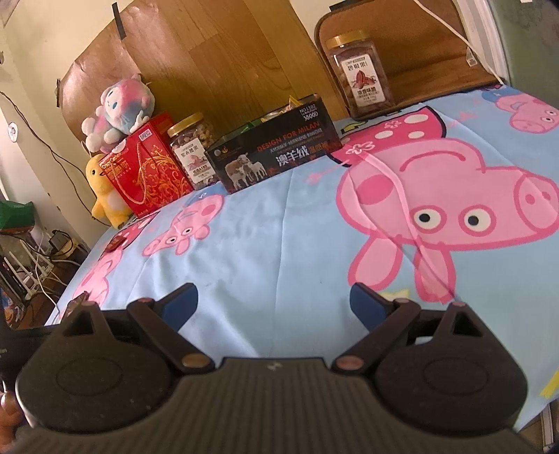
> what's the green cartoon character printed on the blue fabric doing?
it's pink, not green
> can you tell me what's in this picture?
a black gripper is over a light blue bed or mat with pink cartoon characters on it, with jars, a black box, a red box and plush toys lined up toward the back.
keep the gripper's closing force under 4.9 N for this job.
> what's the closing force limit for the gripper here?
the closing force has to stay under 4.9 N.
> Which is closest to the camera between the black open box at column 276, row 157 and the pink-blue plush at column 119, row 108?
black open box
